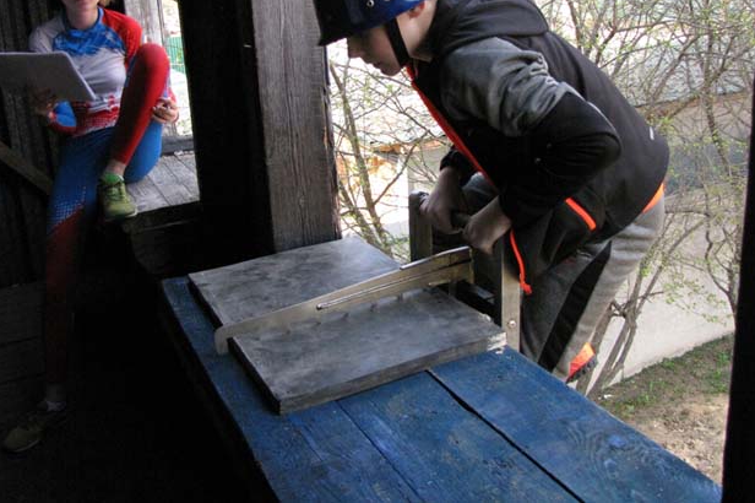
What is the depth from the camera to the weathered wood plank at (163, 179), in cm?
278.3
